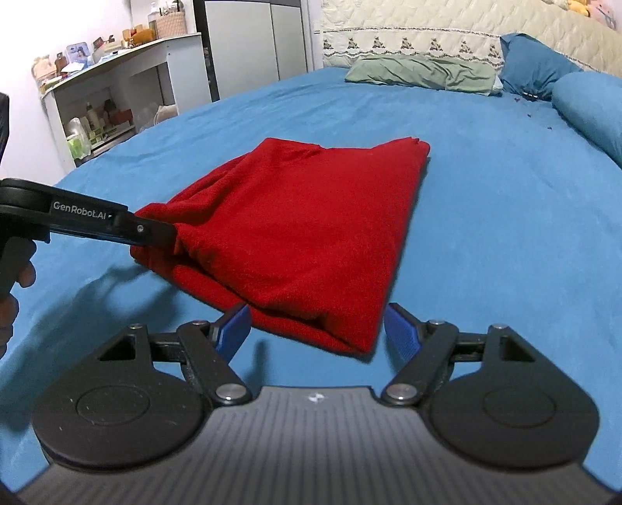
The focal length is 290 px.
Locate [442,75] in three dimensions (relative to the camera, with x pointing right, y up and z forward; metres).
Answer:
(0.517, 0.696, 0.940)

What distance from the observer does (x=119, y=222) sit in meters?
0.138

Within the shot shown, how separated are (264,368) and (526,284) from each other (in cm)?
21.0

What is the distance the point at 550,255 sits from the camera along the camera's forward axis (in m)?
0.215

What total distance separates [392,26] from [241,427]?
169.1 centimetres

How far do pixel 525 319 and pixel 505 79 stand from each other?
136.7 cm

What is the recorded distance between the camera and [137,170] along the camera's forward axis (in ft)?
1.377

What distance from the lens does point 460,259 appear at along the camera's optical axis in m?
0.221

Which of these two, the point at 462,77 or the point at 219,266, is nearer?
the point at 219,266

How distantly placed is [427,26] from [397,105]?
0.870 m

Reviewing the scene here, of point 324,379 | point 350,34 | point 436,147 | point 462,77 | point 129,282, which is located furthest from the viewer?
point 350,34

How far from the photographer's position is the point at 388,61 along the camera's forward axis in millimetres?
1033

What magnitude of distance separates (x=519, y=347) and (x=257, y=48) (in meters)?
1.715

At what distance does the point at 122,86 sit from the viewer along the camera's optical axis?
0.967 m

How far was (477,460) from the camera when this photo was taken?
0.115 feet

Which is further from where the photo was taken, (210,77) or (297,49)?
(297,49)

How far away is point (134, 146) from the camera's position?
0.530 m

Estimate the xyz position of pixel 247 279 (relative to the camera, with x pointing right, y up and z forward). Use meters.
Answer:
(-0.043, -0.021, 0.177)

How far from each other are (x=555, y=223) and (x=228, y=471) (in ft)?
1.264

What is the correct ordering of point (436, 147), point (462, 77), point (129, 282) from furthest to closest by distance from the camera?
point (462, 77), point (436, 147), point (129, 282)

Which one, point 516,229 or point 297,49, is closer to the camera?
point 516,229

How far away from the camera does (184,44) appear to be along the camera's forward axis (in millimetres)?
875

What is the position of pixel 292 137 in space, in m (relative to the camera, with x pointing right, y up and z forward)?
(-0.042, 0.201, 0.502)
